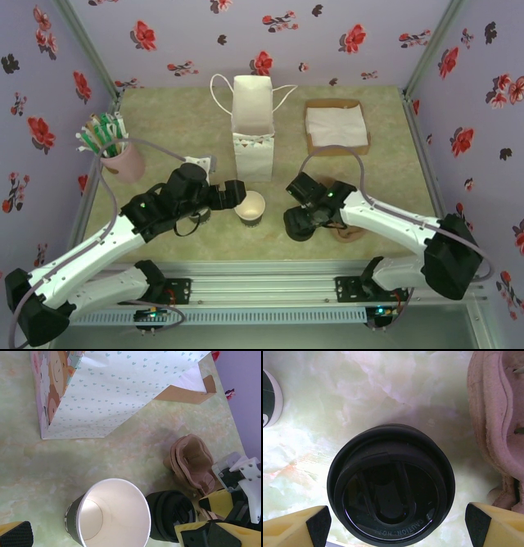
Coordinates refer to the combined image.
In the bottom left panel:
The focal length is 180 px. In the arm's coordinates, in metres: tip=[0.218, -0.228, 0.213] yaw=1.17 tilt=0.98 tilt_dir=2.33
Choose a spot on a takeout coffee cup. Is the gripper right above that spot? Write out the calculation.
Takeout coffee cup: pixel (113, 526)
Where the gripper would land: (47, 525)
Gap right in the picture ≈ 0.086 m
Gap up in the picture ≈ 0.000 m
Picture right, in the arm's axes = (cos(yaw), sin(yaw)) = (cos(1.17), sin(1.17)) = (0.390, 0.921)
Picture up, in the arm's axes = (-sin(yaw), cos(yaw)) = (-0.921, 0.390)
Move = gap right * picture right + gap up * picture up = 0.086 * (0.390, 0.921) + 0.000 * (-0.921, 0.390) = (0.034, 0.079) m
Target = tip + move = (0.218, -0.228) + (0.034, 0.079) = (0.252, -0.149) m
Distance to move = sqrt(0.034^2 + 0.079^2) = 0.086 m
Lined up (within 0.02 m)? 0.086 >= 0.02, so no
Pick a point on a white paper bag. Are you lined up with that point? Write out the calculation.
White paper bag: pixel (108, 389)
Where the gripper would land: (47, 525)
Gap right in the picture ≈ 0.015 m
Gap up in the picture ≈ 0.132 m
Picture right, in the arm's axes = (cos(yaw), sin(yaw)) = (cos(1.17), sin(1.17)) = (0.390, 0.921)
Picture up, in the arm's axes = (-sin(yaw), cos(yaw)) = (-0.921, 0.390)
Move = gap right * picture right + gap up * picture up = 0.015 * (0.390, 0.921) + 0.132 * (-0.921, 0.390) = (-0.116, 0.065) m
Target = tip + move = (0.218, -0.228) + (-0.116, 0.065) = (0.102, -0.163) m
Distance to move = sqrt((-0.116)^2 + 0.065^2) = 0.133 m
Lined up (within 0.02 m)? 0.133 >= 0.02, so no
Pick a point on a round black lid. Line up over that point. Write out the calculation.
Round black lid: pixel (171, 515)
Where the gripper would land: (47, 525)
Gap right in the picture ≈ 0.175 m
Gap up in the picture ≈ 0.019 m
Picture right, in the arm's axes = (cos(yaw), sin(yaw)) = (cos(1.17), sin(1.17)) = (0.390, 0.921)
Picture up, in the arm's axes = (-sin(yaw), cos(yaw)) = (-0.921, 0.390)
Move = gap right * picture right + gap up * picture up = 0.175 * (0.390, 0.921) + 0.019 * (-0.921, 0.390) = (0.051, 0.169) m
Target = tip + move = (0.218, -0.228) + (0.051, 0.169) = (0.269, -0.059) m
Distance to move = sqrt(0.051^2 + 0.169^2) = 0.177 m
Lined up to begin with (within 0.02 m)? 0.177 >= 0.02, so no
